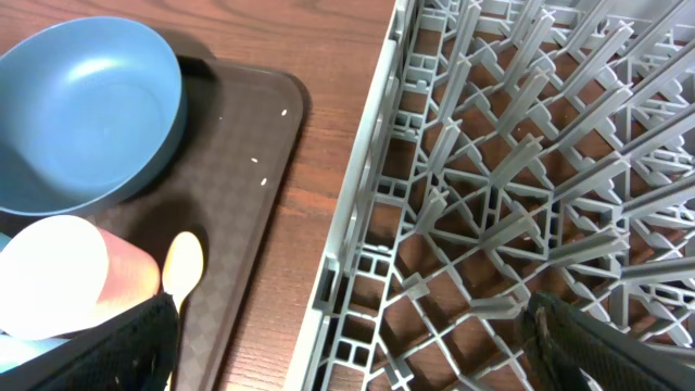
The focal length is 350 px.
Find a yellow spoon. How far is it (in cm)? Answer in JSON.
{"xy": [181, 272], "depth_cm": 29.3}
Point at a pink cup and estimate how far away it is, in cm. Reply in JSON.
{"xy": [78, 276], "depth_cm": 22.0}
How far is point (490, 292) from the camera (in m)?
0.28
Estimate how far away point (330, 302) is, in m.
0.22
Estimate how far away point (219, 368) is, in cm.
27.5
